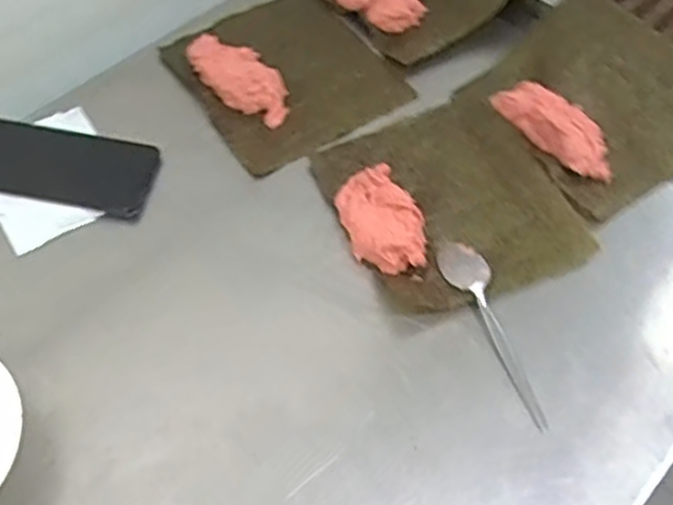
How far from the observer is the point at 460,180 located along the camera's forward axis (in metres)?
0.642

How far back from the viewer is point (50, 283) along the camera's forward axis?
1.888ft

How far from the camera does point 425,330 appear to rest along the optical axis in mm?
566

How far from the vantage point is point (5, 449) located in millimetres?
489

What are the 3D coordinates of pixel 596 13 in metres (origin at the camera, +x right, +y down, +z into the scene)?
(0.254, -0.234, 0.706)

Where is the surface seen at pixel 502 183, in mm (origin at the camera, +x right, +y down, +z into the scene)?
(146, -61, 640)

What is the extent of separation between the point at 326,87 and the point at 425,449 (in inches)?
14.34

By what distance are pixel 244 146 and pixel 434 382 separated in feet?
0.915

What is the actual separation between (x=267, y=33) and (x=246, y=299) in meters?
0.314

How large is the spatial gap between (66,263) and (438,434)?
1.062ft

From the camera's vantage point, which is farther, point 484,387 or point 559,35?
point 559,35

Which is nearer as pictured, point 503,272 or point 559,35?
point 503,272

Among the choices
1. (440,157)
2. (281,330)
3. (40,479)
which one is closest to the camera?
(40,479)

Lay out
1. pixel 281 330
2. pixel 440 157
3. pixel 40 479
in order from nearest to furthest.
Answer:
pixel 40 479 < pixel 281 330 < pixel 440 157

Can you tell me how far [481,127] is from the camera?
2.219 ft

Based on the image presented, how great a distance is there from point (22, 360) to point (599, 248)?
46.6 cm

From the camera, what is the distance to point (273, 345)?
0.552 m

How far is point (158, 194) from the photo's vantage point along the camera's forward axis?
62.5cm

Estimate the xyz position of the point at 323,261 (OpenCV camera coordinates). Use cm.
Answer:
(-1.1, 0.7, 59.9)

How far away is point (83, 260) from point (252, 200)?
0.147 meters

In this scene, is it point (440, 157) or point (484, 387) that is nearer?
point (484, 387)

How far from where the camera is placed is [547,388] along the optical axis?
21.29 inches

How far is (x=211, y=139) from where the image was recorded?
2.205 ft
